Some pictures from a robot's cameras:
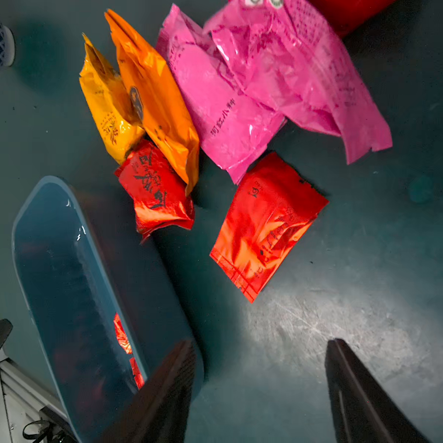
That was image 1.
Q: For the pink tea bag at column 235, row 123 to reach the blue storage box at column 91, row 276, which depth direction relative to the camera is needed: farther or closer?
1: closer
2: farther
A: 2
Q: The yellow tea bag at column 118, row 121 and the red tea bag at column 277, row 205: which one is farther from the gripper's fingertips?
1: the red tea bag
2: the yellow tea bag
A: 2
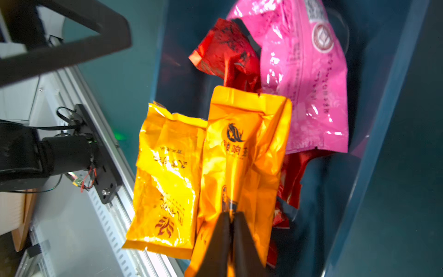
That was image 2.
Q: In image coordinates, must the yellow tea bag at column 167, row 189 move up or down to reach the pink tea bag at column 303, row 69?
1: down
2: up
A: 2
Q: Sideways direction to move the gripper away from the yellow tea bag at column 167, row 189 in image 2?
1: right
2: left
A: 1
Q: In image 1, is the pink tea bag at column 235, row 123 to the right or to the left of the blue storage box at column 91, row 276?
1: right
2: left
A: 1
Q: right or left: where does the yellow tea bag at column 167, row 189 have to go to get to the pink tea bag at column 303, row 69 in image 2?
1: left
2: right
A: 2
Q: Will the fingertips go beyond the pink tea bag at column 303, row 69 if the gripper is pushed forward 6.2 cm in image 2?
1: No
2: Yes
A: 2
